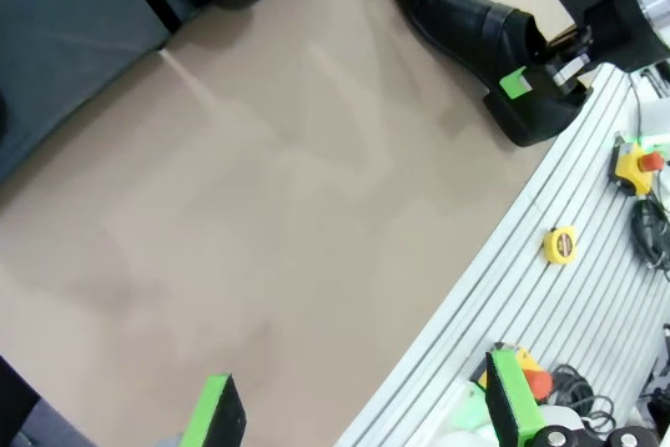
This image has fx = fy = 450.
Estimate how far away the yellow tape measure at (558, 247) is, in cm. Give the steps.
Real size ≈ 5.8 cm
Endpoints: (558, 227), (558, 264)
Size in the image = 264 − 227 = 37 px
Distance = focal length × real size ÷ size in the image = 450 × 5.8 ÷ 37 = 70.5 cm
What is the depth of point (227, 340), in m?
0.363
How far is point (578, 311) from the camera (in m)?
0.727
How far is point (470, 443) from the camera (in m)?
0.558
